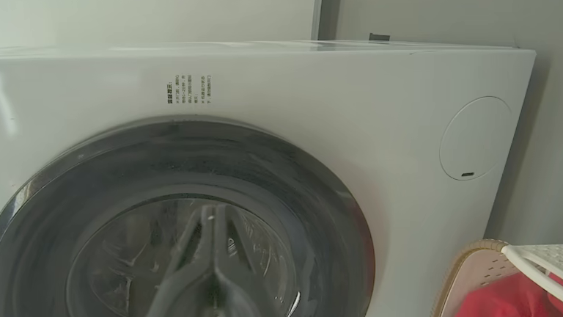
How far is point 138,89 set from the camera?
397 mm

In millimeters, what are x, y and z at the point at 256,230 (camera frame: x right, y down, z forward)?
(-34, 99, 488)

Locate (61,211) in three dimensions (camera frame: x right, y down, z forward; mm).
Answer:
(-252, 59, 381)

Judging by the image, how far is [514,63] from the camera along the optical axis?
515mm

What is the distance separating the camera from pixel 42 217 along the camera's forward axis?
372 millimetres

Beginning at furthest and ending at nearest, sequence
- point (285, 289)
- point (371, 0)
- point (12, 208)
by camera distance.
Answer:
point (371, 0)
point (285, 289)
point (12, 208)

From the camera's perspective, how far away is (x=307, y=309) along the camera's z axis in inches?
20.08

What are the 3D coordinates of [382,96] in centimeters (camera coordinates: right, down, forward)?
(12.1, -7.4, 47.8)

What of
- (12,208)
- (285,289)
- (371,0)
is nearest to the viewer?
(12,208)

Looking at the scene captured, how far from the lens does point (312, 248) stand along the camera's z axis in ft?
1.588

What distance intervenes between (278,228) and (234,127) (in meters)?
0.155

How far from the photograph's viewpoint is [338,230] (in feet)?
1.555

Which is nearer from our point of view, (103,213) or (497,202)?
(103,213)

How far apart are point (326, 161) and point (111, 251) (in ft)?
1.005

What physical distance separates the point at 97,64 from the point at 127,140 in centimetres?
8.7

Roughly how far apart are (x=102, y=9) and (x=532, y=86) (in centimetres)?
92.0

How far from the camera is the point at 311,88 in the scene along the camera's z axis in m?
0.451

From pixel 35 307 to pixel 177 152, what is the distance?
0.271 m

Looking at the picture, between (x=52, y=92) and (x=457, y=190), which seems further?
(x=457, y=190)

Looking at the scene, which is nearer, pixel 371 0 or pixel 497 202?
pixel 497 202

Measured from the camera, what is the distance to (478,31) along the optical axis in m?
0.652

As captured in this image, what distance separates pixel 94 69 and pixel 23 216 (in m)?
0.182

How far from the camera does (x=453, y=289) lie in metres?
0.466
